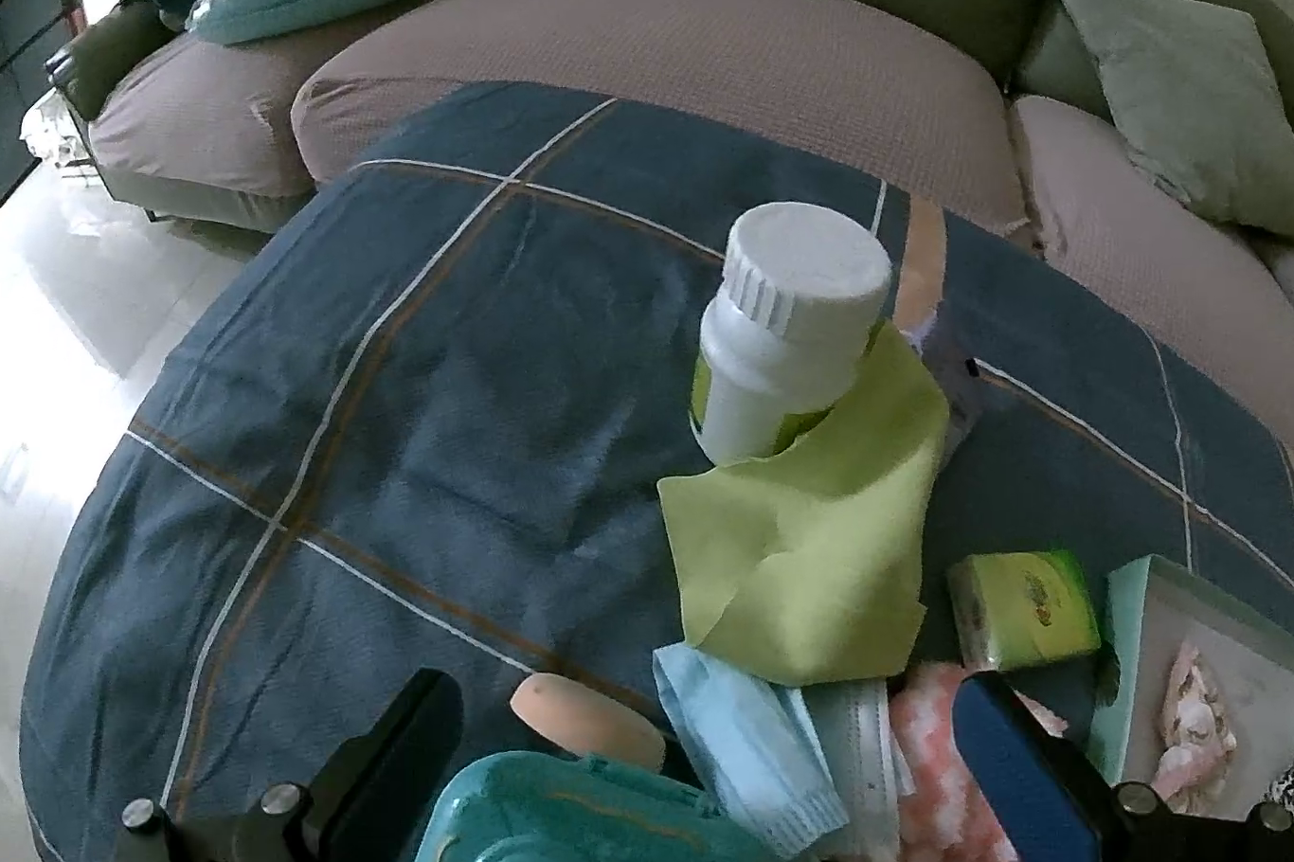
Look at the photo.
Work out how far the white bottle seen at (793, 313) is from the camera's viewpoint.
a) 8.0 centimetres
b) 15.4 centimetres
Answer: b
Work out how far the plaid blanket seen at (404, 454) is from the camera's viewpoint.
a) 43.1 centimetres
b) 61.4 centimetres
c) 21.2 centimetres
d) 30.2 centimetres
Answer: c
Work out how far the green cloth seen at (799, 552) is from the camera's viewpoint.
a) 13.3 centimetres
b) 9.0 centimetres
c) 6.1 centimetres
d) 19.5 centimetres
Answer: d
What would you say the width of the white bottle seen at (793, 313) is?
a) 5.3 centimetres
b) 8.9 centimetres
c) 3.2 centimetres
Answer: a
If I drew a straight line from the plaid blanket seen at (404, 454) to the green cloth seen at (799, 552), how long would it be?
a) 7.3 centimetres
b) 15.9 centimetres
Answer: b
